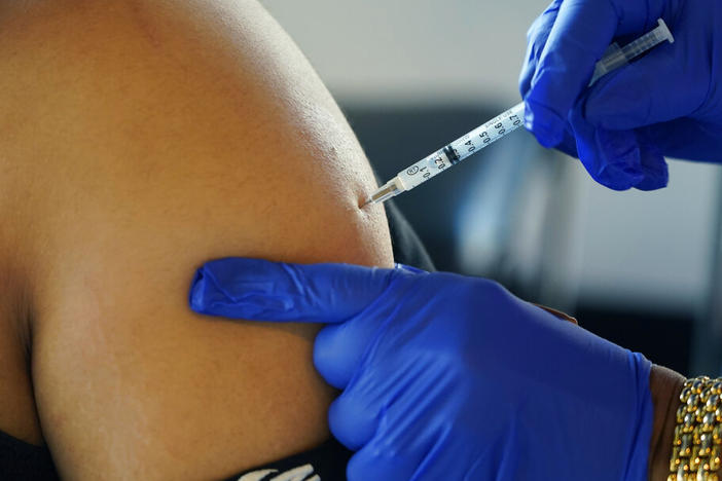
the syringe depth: 34.8 centimetres
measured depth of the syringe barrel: 34.9 centimetres
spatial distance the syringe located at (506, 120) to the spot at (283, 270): 10.1 centimetres
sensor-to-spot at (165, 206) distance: 29.0 centimetres
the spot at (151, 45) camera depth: 30.6 centimetres
